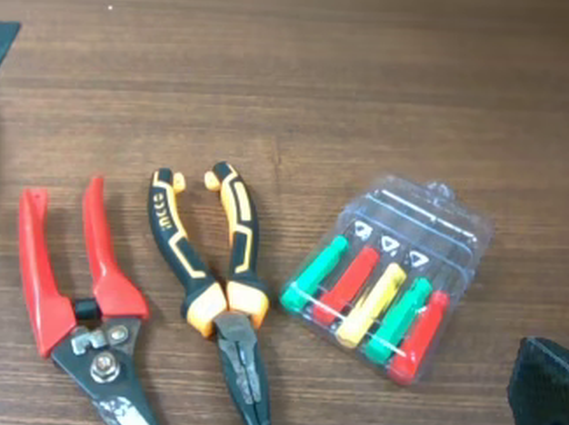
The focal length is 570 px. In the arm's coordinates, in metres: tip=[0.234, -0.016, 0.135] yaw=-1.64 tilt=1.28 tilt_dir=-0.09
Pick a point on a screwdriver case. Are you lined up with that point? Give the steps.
Screwdriver case: at (373, 291)
Going straight down, the gripper lands: below the picture
Gap right in the picture: about 0.075 m
Gap up in the picture: about 0.117 m
Picture right, in the arm's axes = (cos(yaw), sin(yaw)) = (cos(-1.64), sin(-1.64)) = (-0.069, -0.998)
Picture up, in the arm's axes = (-sin(yaw), cos(yaw)) = (0.998, -0.069)
Move = gap right * picture right + gap up * picture up = 0.075 * (-0.069, -0.998) + 0.117 * (0.998, -0.069) = (0.112, -0.083) m
New position = tip + move = (0.234, -0.016) + (0.112, -0.083) = (0.346, -0.099) m
Distance to move = sqrt(0.112^2 + (-0.083)^2) = 0.139 m
Lined up (within 0.02 m)? 0.139 >= 0.02, so no
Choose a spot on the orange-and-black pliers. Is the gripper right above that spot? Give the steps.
Orange-and-black pliers: at (93, 352)
Going straight down, the gripper lands: below the picture
Gap right in the picture: about -0.053 m
Gap up in the picture: about 0.079 m
Picture right, in the arm's axes = (cos(yaw), sin(yaw)) = (cos(-1.64), sin(-1.64)) = (-0.069, -0.998)
Picture up, in the arm's axes = (-sin(yaw), cos(yaw)) = (0.998, -0.069)
Move = gap right * picture right + gap up * picture up = -0.053 * (-0.069, -0.998) + 0.079 * (0.998, -0.069) = (0.082, 0.047) m
New position = tip + move = (0.234, -0.016) + (0.082, 0.047) = (0.316, 0.031) m
Distance to move = sqrt(0.082^2 + 0.047^2) = 0.095 m
Lined up (within 0.02 m)? 0.095 >= 0.02, so no
